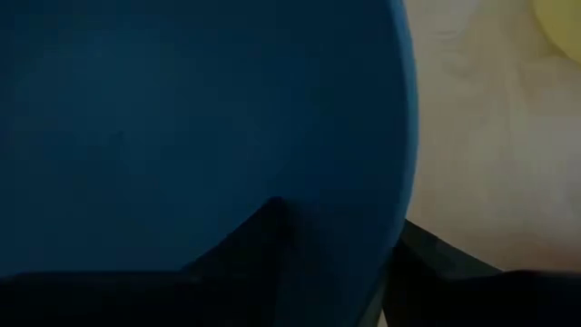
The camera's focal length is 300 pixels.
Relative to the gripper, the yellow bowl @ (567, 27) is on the right.
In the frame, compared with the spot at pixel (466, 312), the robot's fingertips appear higher.
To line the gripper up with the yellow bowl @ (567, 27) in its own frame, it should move 0.157 m right and 0.071 m up.
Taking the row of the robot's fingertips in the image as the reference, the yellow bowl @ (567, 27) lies above it.
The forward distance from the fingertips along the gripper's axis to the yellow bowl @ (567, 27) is 0.101 m.
